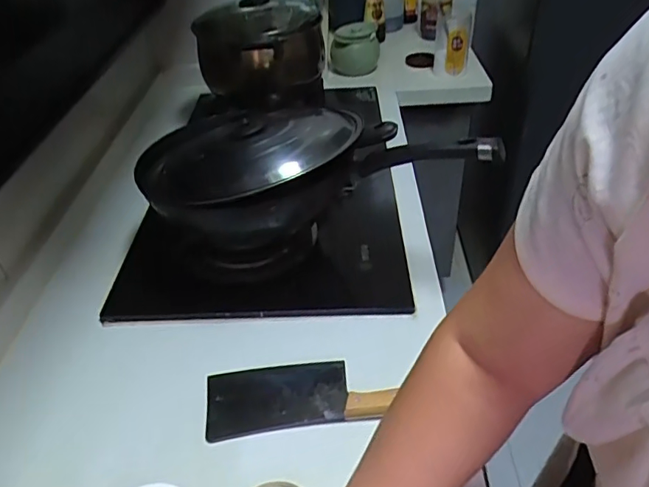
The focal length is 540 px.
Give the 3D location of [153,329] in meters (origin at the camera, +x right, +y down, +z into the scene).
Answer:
(-0.243, 0.122, 0.763)

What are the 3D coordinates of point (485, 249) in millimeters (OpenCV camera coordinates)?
(426, 15, 1414)

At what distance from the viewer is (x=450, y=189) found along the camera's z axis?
4.330 ft

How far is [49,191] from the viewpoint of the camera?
39.84 inches

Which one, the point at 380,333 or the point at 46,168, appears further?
the point at 46,168

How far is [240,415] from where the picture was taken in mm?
619

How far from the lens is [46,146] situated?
86.5 cm

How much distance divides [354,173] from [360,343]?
0.761 ft

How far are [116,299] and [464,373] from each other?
59.1 centimetres

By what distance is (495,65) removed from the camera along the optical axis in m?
1.158

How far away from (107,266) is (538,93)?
40.49 inches

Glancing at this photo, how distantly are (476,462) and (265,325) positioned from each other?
405 mm

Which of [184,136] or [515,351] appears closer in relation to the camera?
[515,351]

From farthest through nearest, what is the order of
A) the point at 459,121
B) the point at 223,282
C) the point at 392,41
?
the point at 392,41
the point at 459,121
the point at 223,282

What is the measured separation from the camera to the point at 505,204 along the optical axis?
54.15 inches

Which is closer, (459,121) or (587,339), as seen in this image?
(587,339)

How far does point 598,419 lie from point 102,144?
0.901 meters

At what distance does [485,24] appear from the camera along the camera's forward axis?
1.255m

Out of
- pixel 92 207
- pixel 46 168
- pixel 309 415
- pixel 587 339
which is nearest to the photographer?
pixel 587 339

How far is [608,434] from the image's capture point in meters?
0.327

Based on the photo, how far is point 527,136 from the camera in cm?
128.7

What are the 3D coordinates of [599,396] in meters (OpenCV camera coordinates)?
(0.165, 0.092, 0.321)

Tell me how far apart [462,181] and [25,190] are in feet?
3.136
